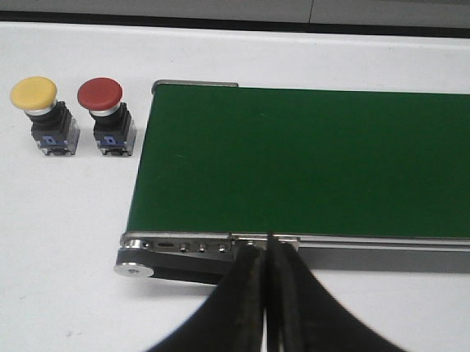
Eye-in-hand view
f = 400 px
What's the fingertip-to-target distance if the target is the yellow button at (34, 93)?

approximately 33 centimetres

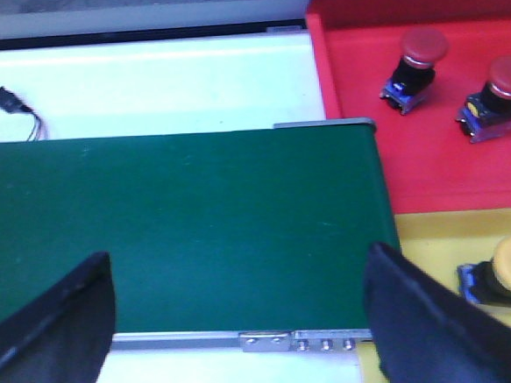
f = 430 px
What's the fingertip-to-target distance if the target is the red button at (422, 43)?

approximately 31 centimetres

